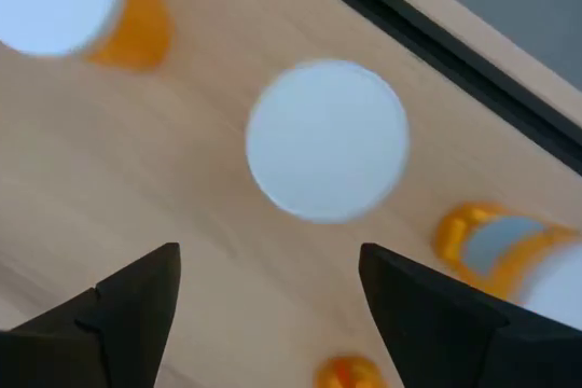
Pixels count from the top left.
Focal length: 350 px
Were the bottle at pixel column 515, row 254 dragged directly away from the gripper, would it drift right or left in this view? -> right
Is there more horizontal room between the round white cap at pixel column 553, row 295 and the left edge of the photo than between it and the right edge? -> yes
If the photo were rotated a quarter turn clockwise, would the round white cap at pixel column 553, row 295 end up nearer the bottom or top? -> bottom
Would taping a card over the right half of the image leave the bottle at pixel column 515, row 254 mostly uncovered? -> no
